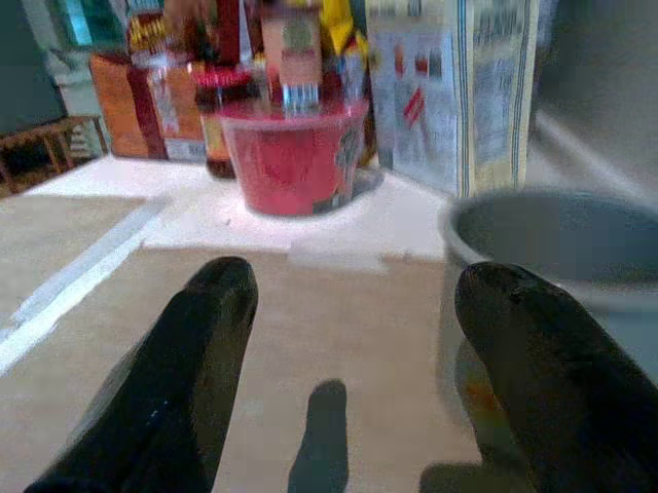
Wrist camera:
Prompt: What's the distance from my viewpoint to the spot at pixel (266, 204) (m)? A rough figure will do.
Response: 0.35 meters

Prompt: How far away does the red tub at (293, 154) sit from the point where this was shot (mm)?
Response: 324 millimeters

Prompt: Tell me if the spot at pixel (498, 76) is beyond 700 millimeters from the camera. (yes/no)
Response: no

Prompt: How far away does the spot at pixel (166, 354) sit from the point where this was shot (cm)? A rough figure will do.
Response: 6 centimeters

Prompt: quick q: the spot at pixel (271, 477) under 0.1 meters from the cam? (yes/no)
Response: no

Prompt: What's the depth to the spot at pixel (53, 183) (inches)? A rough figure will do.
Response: 19 inches

